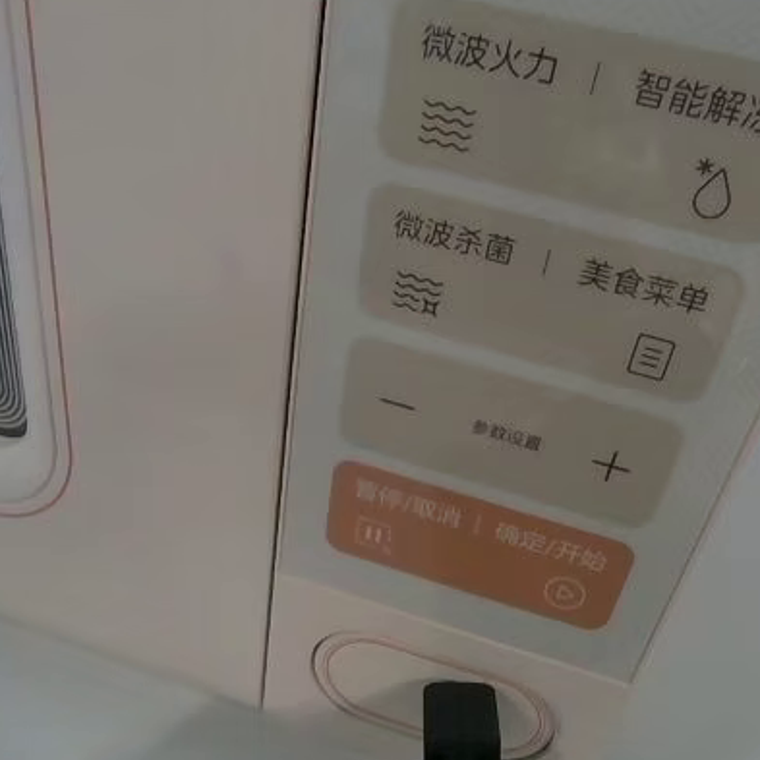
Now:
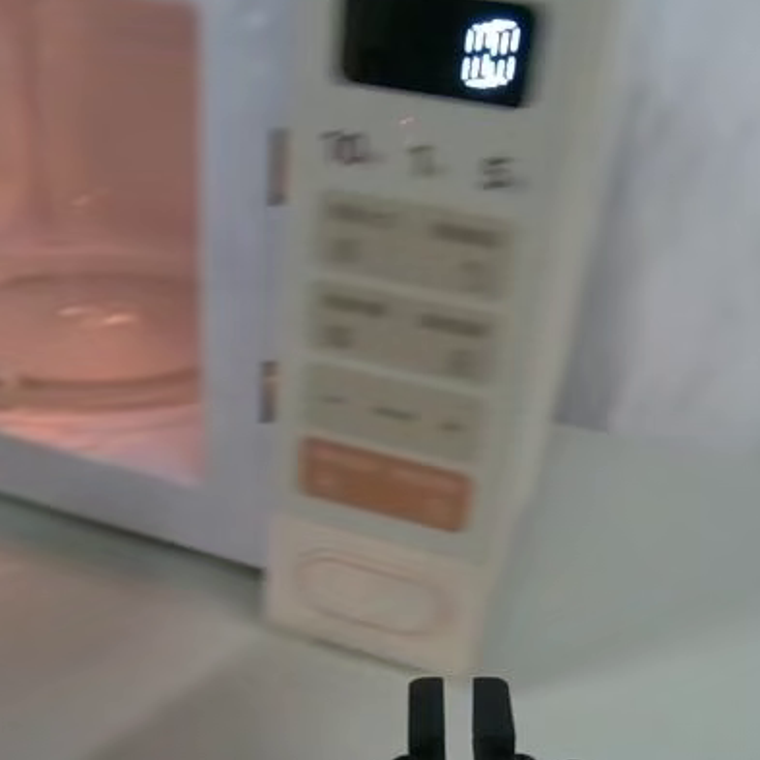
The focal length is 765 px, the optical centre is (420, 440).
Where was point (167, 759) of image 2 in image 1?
out of view
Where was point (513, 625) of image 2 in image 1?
[675, 698]
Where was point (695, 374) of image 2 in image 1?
out of view
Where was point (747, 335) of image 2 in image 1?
out of view
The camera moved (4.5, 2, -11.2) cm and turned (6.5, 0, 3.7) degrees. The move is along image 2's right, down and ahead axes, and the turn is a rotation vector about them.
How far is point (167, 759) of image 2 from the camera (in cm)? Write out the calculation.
In image 1: out of view, so can't triangulate
Depth: about 25.7 cm
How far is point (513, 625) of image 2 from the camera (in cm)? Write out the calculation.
In image 1: (675, 698)
Lens distortion: small
With the camera's turn undone = (675, 698) rotated by (-6.5, 0, -3.7) degrees = (706, 781)
Parallax in x = 706 - 513 = 193 px
Pixels from centre = 706 - 420 = 286 px
Depth = (focal length * move right - pixels from centre * move ahead) / parallax = (765 * 4.5 - 286 * (-11.2)) / 193 = (3442.5 - (-3203.2)) / 193 = 6645.7 / 193 = 34.4 cm
